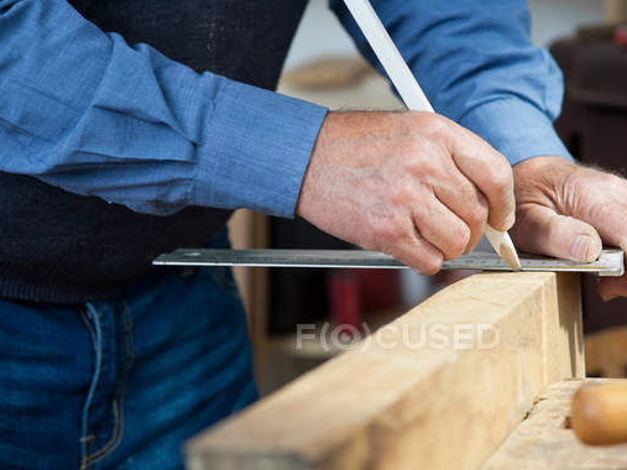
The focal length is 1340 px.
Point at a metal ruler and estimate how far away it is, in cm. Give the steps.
Pixel: (380, 260)
Opposite edges: (161, 256), (621, 264)
Span in the image = sqrt((621 - 161)^2 + (264 - 256)^2) = 460 px
Physical span: about 26.0 cm
Depth = focal length * physical span / span in the image = 1340 * 26.0 / 460 = 75.7 cm
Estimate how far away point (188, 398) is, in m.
0.894
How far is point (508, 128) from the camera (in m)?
0.852
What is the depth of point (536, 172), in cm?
83.1
